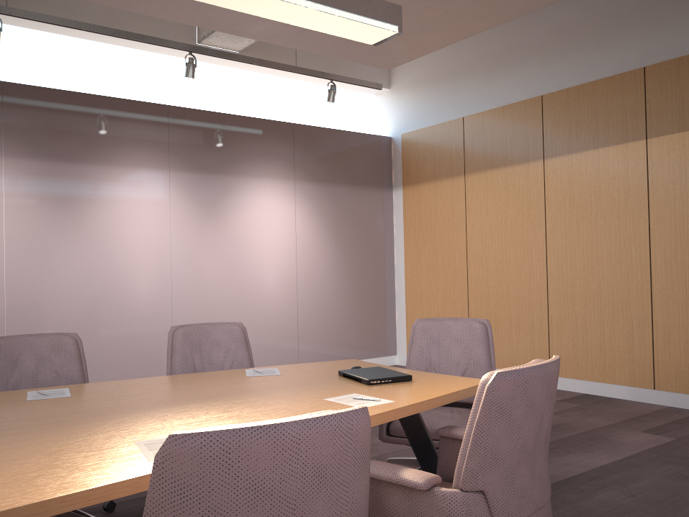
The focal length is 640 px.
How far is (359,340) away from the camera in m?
8.12

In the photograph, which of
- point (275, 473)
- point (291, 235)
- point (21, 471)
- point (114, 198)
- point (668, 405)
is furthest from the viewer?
point (291, 235)

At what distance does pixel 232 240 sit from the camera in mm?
7078

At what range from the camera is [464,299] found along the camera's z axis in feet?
24.7

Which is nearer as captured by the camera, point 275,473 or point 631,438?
point 275,473

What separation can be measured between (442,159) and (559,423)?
3.72 metres

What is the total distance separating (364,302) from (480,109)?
9.00ft

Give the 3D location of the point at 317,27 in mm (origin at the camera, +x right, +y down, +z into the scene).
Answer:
(-125, -1084, 2995)

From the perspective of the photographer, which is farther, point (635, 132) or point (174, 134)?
point (174, 134)

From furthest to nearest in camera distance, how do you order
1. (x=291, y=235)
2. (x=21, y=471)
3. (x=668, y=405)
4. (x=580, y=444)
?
(x=291, y=235) > (x=668, y=405) > (x=580, y=444) > (x=21, y=471)

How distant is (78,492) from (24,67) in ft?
19.0

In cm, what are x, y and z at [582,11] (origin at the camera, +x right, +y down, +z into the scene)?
(233, -243, 631)

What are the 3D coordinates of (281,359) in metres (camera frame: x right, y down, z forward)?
(-0.74, 1.18, 7.41)

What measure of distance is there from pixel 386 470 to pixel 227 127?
224 inches

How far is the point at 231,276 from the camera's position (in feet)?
23.1

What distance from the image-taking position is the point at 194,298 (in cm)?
678

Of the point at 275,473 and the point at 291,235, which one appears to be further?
the point at 291,235

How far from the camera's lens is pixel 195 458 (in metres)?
1.21

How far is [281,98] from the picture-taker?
7912 millimetres

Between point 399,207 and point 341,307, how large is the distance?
1.58 m

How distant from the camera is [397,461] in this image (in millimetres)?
3773

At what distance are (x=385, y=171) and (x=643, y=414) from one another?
14.5 feet

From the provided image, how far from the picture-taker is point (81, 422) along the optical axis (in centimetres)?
219
